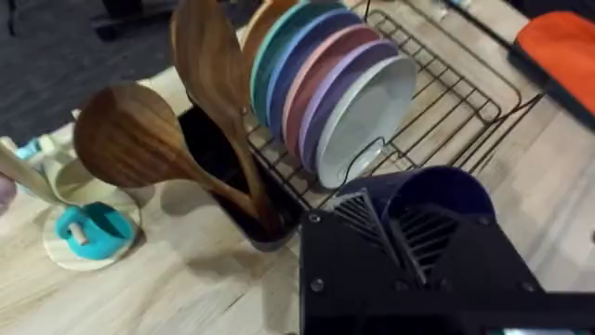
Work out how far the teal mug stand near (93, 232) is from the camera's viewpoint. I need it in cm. 31.1 centimetres
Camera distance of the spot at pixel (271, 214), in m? 0.345 metres
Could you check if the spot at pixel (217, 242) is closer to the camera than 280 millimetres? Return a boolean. false
